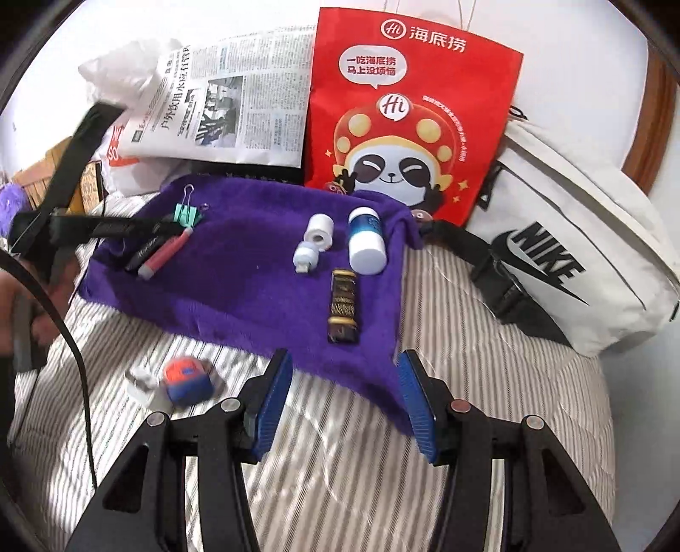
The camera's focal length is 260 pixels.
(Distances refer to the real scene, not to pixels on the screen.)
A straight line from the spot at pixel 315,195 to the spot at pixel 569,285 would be 32.0 cm long.
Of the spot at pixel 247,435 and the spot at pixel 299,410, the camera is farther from the spot at pixel 299,410.
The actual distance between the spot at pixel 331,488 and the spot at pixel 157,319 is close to 19.8 cm.
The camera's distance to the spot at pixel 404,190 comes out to 30.6 cm.
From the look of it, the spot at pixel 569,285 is 21.0 cm from the camera.
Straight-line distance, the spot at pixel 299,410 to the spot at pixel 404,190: 27.1 cm.
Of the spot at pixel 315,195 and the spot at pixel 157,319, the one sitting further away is the spot at pixel 315,195.
